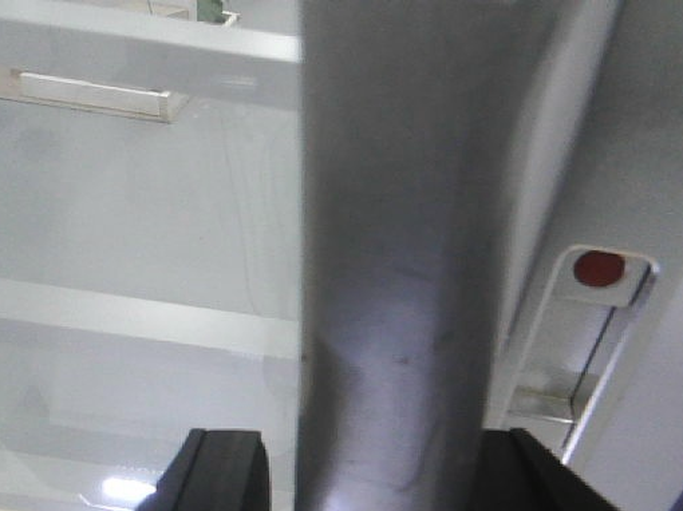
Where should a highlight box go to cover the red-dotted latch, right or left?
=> Right
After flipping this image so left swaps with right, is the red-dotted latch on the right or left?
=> Left
